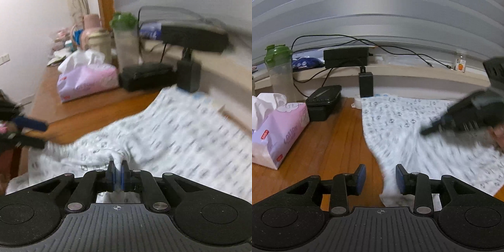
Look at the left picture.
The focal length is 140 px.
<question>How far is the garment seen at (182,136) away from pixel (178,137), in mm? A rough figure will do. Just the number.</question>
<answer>6</answer>
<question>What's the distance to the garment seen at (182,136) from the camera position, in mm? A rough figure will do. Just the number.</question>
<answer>198</answer>
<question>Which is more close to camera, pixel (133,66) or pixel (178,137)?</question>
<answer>pixel (178,137)</answer>
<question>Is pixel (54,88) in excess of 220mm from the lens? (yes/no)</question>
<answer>Yes.</answer>
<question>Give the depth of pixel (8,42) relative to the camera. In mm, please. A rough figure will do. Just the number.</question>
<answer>1017</answer>
